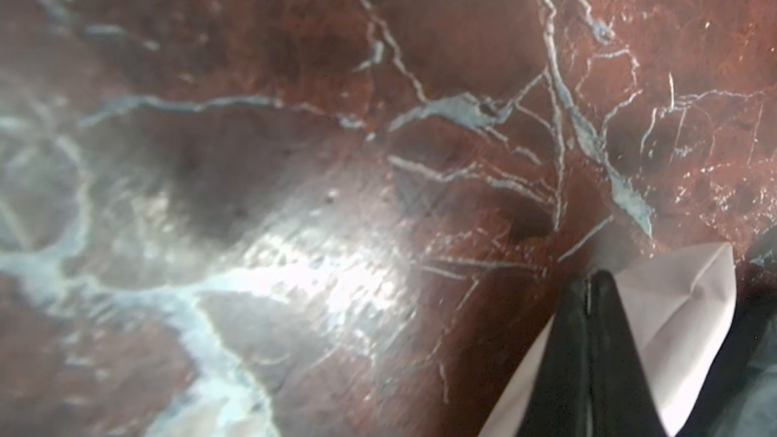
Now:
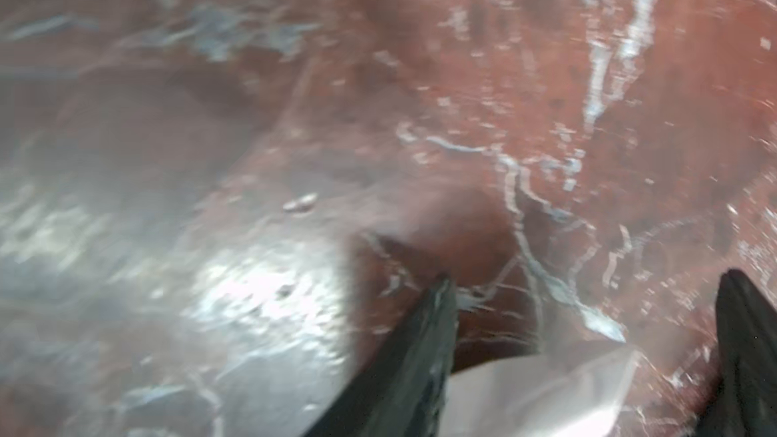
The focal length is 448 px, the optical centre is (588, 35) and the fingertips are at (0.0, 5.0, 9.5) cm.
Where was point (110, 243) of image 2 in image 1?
out of view
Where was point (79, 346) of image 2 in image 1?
out of view
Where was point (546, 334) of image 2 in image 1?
[565, 197]
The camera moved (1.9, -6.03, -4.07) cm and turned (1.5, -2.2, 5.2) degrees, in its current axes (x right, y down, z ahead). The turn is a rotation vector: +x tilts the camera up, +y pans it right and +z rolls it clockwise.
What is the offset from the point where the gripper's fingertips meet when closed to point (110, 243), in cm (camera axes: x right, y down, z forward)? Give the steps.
In image 1: out of view, so can't triangulate
Depth ≈ 9.8 cm
Right of the camera ≈ -10.5 cm
Down from the camera ≈ 4.3 cm
Offset = (right, down, depth) − fingertips = (-10.5, 4.3, 9.8) − (0.0, 5.0, 9.5) = (-10.5, -0.7, 0.3) cm
Between the fingers? no
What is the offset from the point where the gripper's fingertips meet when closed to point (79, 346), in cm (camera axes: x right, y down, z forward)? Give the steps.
In image 1: out of view, so can't triangulate
Depth ≈ 9.9 cm
Right of the camera ≈ -11.3 cm
Down from the camera ≈ 6.5 cm
Offset = (right, down, depth) − fingertips = (-11.3, 6.5, 9.9) − (0.0, 5.0, 9.5) = (-11.3, 1.5, 0.4) cm
Between the fingers? no
